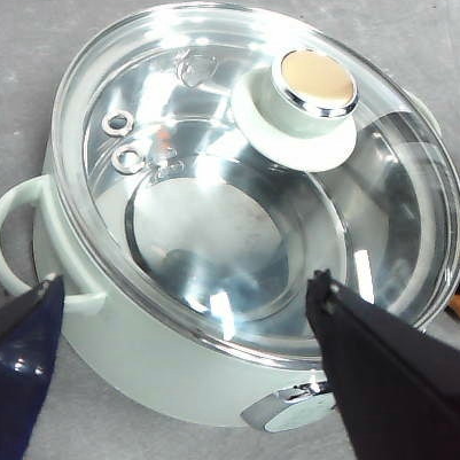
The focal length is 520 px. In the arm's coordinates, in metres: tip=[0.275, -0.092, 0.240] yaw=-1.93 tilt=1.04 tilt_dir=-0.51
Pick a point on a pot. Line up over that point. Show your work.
Pot: at (156, 367)
Going straight down, the gripper lands: below the picture
Gap right in the picture ≈ 0.017 m
Gap up in the picture ≈ 0.029 m
Picture right, in the arm's axes = (cos(yaw), sin(yaw)) = (cos(-1.93), sin(-1.93)) = (-0.352, -0.936)
Picture up, in the arm's axes = (-sin(yaw), cos(yaw)) = (0.936, -0.352)
Move = gap right × picture right + gap up × picture up = 0.017 × (-0.352, -0.936) + 0.029 × (0.936, -0.352) = (0.021, -0.026) m
Target = tip + move = (0.275, -0.092) + (0.021, -0.026) = (0.296, -0.118) m
Distance to move = √(0.021² + (-0.026)²) = 0.033 m
Lined up already (within 0.02 m)? 0.033 ≥ 0.02, so no
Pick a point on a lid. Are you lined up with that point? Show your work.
Lid: at (258, 185)
Going straight down, the gripper lands: below the picture
Gap right in the picture ≈ 0.105 m
Gap up in the picture ≈ 0.196 m
Picture right, in the arm's axes = (cos(yaw), sin(yaw)) = (cos(-1.93), sin(-1.93)) = (-0.352, -0.936)
Picture up, in the arm's axes = (-sin(yaw), cos(yaw)) = (0.936, -0.352)
Move = gap right × picture right + gap up × picture up = 0.105 × (-0.352, -0.936) + 0.196 × (0.936, -0.352) = (0.146, -0.167) m
Target = tip + move = (0.275, -0.092) + (0.146, -0.167) = (0.421, -0.259) m
Distance to move = √(0.146² + (-0.167)²) = 0.222 m
Lined up (within 0.02 m)? 0.222 ≥ 0.02, so no
